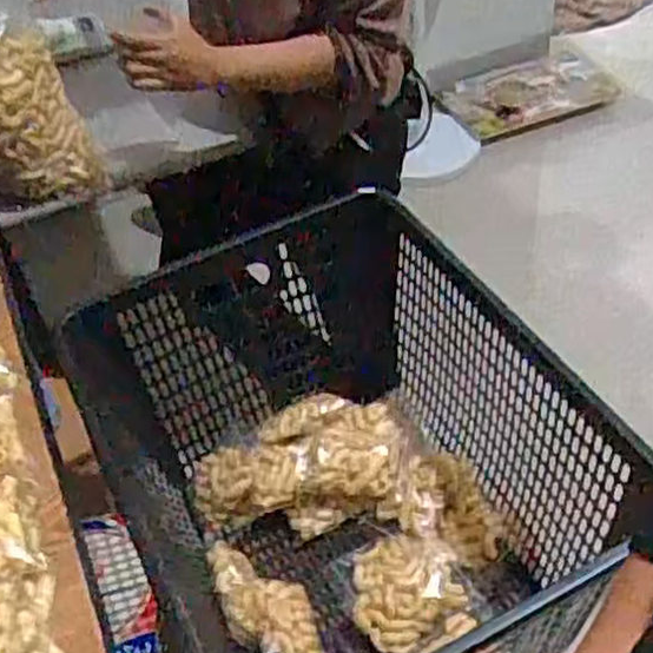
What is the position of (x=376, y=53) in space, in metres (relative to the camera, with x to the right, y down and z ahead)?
(0.061, -0.324, 1.058)

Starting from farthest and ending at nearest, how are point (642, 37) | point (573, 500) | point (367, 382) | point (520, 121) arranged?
point (642, 37) → point (520, 121) → point (367, 382) → point (573, 500)

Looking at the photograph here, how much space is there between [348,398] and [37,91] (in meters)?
0.505

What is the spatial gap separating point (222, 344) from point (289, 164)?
11.73 inches

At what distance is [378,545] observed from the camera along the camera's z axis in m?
0.985

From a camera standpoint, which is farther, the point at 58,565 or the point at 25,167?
the point at 25,167

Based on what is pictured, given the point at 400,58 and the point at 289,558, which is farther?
the point at 400,58

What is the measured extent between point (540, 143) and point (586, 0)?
0.761 m

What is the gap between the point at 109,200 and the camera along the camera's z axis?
43.80 inches

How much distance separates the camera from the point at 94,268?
117.9cm

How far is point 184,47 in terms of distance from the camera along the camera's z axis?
3.235ft

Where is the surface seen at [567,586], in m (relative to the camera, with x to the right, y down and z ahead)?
(0.181, 0.195, 0.636)

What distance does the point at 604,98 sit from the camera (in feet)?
7.310

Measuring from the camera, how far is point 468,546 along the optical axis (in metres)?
0.962

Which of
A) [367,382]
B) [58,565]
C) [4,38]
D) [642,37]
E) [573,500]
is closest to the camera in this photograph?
[58,565]

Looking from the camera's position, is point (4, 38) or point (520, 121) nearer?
point (4, 38)

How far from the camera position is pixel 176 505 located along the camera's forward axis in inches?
39.89

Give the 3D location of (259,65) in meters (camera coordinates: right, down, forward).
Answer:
(-0.076, -0.301, 1.033)

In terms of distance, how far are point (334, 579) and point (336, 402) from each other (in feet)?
0.706

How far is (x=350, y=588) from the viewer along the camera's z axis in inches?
38.45

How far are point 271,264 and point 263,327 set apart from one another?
0.083m

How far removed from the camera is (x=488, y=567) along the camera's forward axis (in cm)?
94.6

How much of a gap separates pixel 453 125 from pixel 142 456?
55.09 inches
